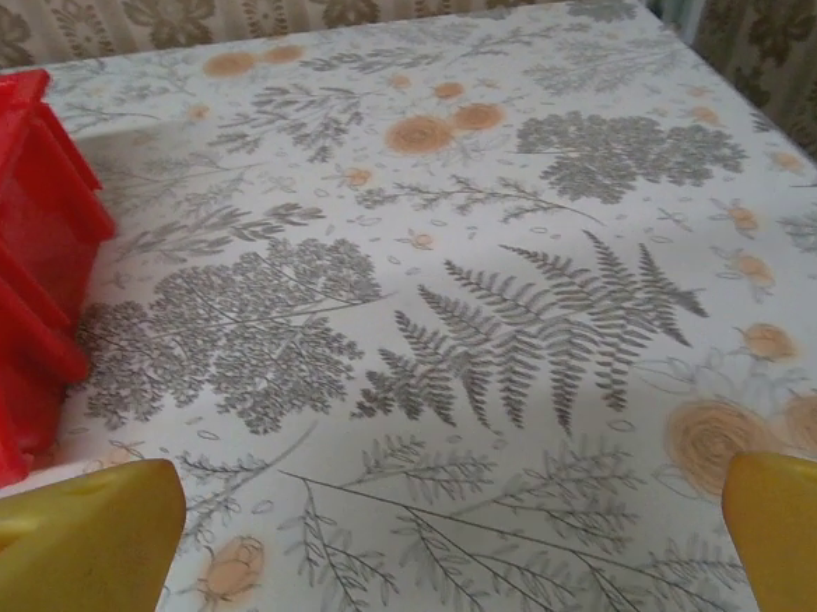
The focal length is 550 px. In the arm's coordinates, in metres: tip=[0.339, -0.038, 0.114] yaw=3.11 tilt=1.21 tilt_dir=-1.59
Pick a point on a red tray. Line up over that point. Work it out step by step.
Red tray: at (53, 224)
Spot straight below the gripper: below the image
Offset right in the image ≈ -0.177 m
Offset up in the image ≈ 0.146 m
Image right, in the arm's axes = (cos(yaw), sin(yaw)) = (cos(3.11), sin(3.11)) = (-1.000, 0.032)
Image up, in the arm's axes = (-sin(yaw), cos(yaw)) = (-0.032, -1.000)
Move = offset right × image right + offset up × image up = -0.177 × (-1.000, 0.032) + 0.146 × (-0.032, -1.000) = (0.172, -0.152) m
Target = tip + move = (0.339, -0.038) + (0.172, -0.152) = (0.511, -0.190) m
Length of the move = √(0.172² + (-0.152)²) = 0.230 m
Lined up before moving (within 0.02 m)? 0.230 ≥ 0.02, so no
